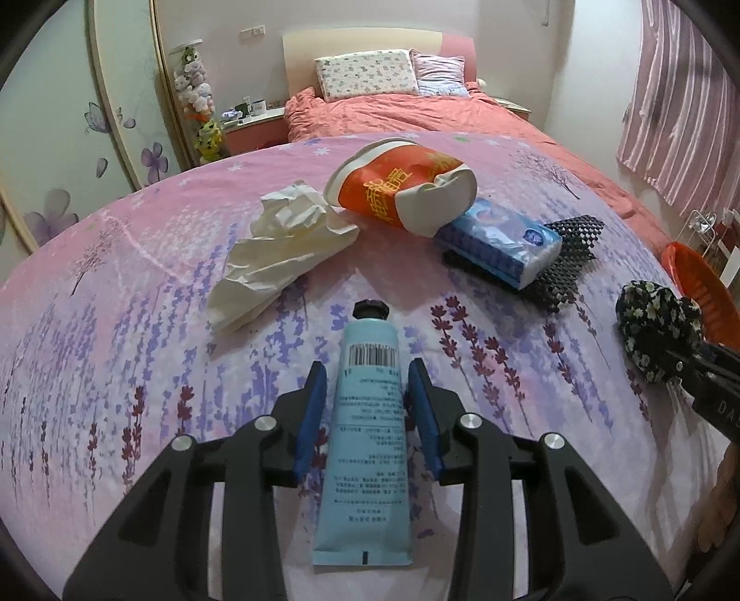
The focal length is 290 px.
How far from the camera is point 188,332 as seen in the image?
5.61 inches

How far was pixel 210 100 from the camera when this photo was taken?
1.335 m

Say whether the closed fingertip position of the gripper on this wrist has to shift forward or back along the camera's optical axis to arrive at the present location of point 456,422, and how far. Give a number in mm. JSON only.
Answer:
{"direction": "back", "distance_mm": 54}

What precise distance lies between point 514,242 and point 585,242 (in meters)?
0.095

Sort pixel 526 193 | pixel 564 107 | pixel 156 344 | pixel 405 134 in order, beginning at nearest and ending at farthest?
1. pixel 156 344
2. pixel 526 193
3. pixel 405 134
4. pixel 564 107

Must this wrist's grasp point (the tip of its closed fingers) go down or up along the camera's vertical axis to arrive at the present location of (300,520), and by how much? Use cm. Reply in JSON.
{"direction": "down", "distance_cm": 5.2}

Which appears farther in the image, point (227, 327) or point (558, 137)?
point (558, 137)

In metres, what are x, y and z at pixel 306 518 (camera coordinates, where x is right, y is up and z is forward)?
(-0.024, -0.086, 0.086)

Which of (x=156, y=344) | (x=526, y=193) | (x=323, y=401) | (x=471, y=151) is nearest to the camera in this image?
(x=323, y=401)

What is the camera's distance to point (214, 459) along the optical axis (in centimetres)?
6.3

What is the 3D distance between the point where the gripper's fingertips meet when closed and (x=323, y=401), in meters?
0.030

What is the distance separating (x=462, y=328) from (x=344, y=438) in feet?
0.272

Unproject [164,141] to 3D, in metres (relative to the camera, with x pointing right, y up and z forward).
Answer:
(-1.354, 1.067, 1.295)

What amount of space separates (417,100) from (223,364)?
1910 mm

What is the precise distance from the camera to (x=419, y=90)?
1529 mm

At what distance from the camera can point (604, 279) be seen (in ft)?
0.529

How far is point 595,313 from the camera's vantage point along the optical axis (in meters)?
0.143

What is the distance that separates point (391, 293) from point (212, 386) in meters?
0.108

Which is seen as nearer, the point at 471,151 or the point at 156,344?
the point at 156,344

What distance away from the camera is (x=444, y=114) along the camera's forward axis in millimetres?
1275

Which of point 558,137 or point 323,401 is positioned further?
point 558,137

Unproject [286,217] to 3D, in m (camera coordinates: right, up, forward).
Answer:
(-0.044, 0.046, 0.144)

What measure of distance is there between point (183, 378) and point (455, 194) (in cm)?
18.2

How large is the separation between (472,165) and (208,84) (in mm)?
2031

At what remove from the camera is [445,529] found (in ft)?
0.267

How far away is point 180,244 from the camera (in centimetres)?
19.7

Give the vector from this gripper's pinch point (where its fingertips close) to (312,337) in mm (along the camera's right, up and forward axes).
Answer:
(-28, 17, 10)
